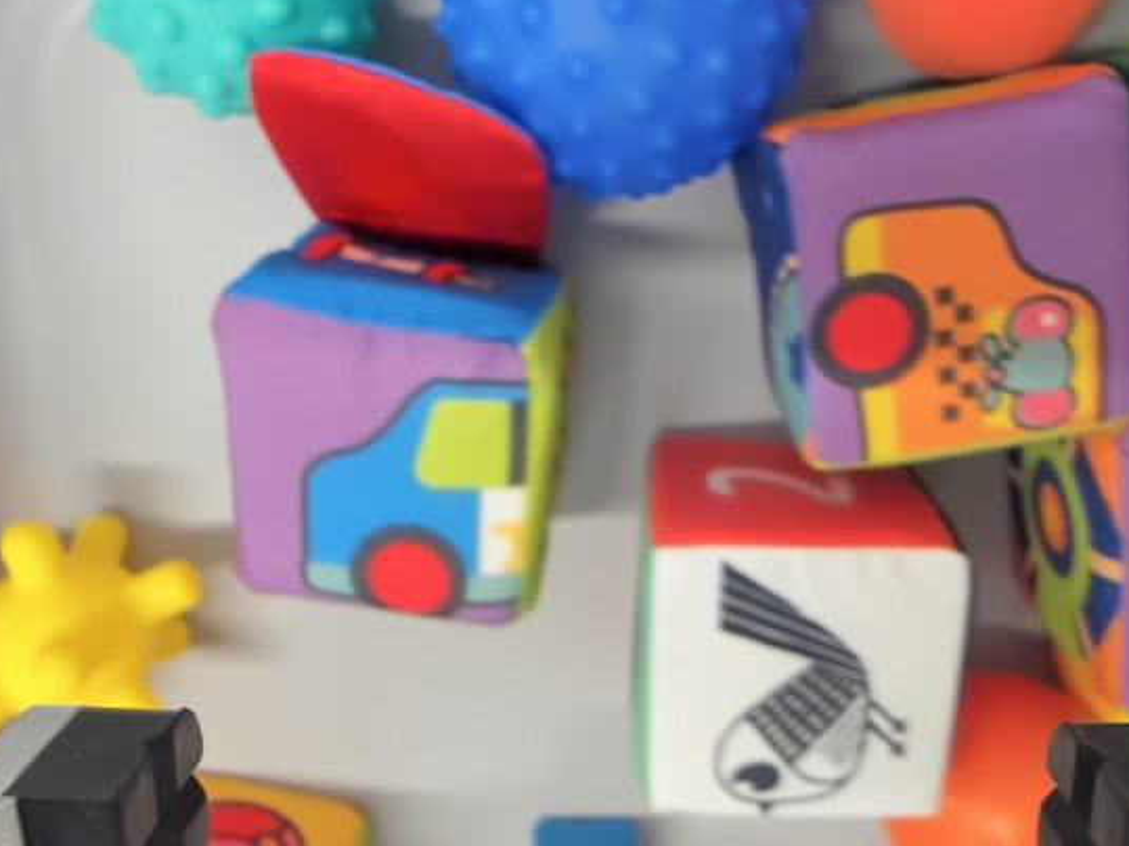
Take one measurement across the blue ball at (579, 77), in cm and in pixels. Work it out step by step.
Real span ≈ 7.5 cm
Opposite edges: (459, 77), (792, 77)
Span in pixels = 792 − 459 = 333 px
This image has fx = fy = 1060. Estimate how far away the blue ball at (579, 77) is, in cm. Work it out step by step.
Distance = focal length × real span / span in pixels = 1060 × 7.5 / 333 = 23.9 cm
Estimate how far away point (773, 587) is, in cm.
25.9
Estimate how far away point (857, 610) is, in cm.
26.1
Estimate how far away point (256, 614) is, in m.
0.35
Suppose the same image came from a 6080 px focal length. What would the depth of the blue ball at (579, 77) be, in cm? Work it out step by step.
Distance = focal length × real span / span in pixels = 6080 × 7.5 / 333 = 136.9 cm
